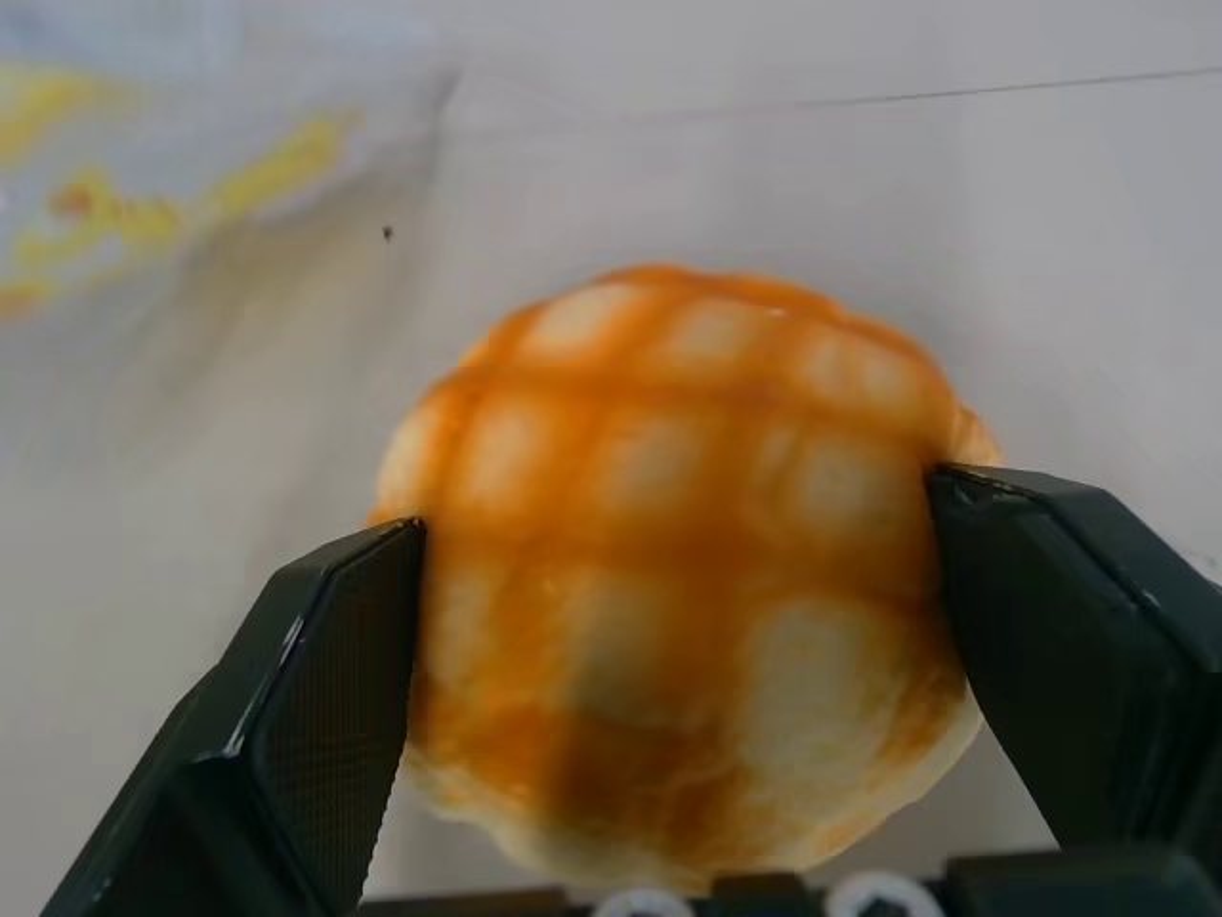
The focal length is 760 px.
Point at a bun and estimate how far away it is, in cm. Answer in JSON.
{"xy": [671, 572], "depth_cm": 7.9}
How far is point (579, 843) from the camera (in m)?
0.080
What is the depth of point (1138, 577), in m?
0.062
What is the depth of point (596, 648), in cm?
7.8
